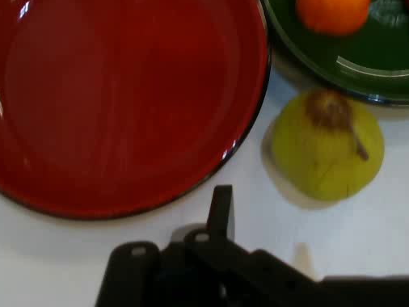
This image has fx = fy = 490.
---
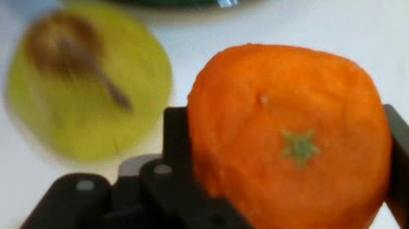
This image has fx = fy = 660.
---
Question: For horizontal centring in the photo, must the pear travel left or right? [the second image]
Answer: right

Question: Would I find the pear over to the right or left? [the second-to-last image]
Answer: right

